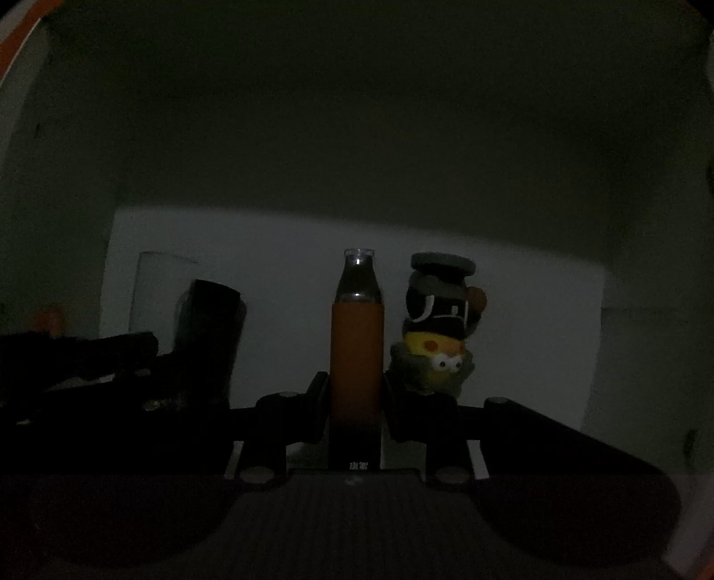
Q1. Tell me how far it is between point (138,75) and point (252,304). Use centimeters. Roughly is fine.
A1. 20 centimeters

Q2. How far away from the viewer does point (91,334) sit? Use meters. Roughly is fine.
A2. 0.20 meters

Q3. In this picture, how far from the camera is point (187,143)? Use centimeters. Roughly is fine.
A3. 19 centimeters

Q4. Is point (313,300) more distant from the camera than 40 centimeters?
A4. no

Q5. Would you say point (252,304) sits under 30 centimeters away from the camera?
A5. yes

